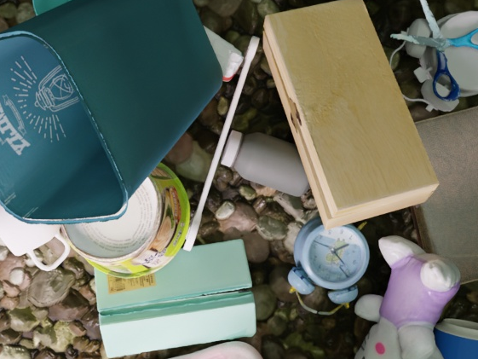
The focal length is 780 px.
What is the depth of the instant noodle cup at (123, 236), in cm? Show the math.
Edge pixels: (79, 255), (184, 188)
Real span across the line of sight ≈ 14.4 cm
Span in pixels = √((184 − 79)² + (255 − 188)²) = 125 px
Depth = focal length × real span ÷ span in pixels = 780 × 14.4 ÷ 125 = 89.9 cm
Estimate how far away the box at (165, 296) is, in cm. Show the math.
Edge pixels: (97, 310), (252, 285)
Real span across the line of sight ≈ 19.0 cm
Span in pixels = √((252 − 97)² + (310 − 285)²) = 157 px
Depth = focal length × real span ÷ span in pixels = 780 × 19.0 ÷ 157 = 94.4 cm
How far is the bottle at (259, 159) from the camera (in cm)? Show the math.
Edge pixels: (221, 157), (309, 186)
Real span across the line of sight ≈ 11.2 cm
Span in pixels = √((309 − 221)² + (186 − 157)²) = 93 px
Depth = focal length × real span ÷ span in pixels = 780 × 11.2 ÷ 93 = 93.9 cm
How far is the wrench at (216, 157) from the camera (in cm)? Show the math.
Edge pixels: (256, 36), (186, 250)
Real span across the line of sight ≈ 27.3 cm
Span in pixels = √((256 − 186)² + (250 − 36)²) = 225 px
Depth = focal length × real span ÷ span in pixels = 780 × 27.3 ÷ 225 = 94.6 cm
